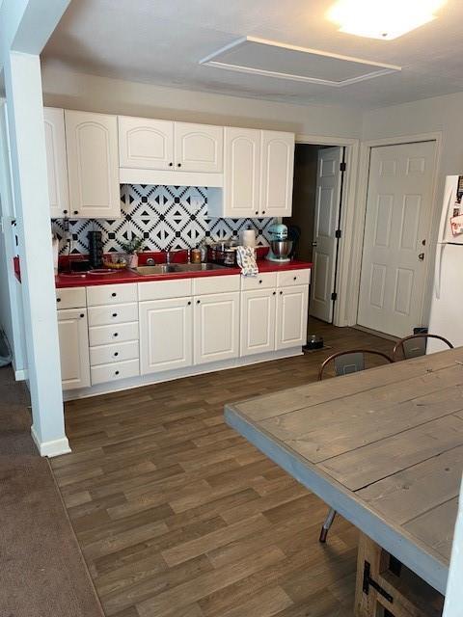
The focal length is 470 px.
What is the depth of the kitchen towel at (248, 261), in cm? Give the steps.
Edge pixels: (243, 246), (248, 276)
Actual size ≈ 26.6 cm
Apparent size = sqrt((248 - 243)^2 + (276 - 246)^2) = 30 px
Depth = focal length * actual size / apparent size = 470 * 26.6 / 30 = 416.7 cm
